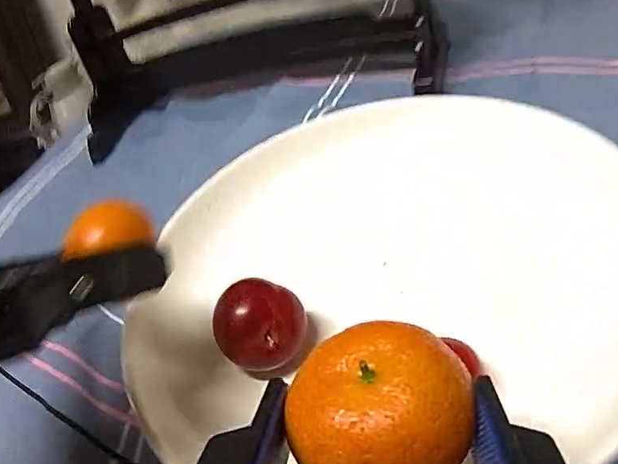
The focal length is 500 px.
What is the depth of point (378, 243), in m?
0.253
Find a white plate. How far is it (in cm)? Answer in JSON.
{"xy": [592, 221], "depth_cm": 22.0}
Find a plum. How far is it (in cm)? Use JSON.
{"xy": [257, 322], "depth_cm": 18.8}
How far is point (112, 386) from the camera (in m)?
0.226
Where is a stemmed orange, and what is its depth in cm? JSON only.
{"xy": [380, 412], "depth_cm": 9.5}
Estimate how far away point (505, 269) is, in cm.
22.2
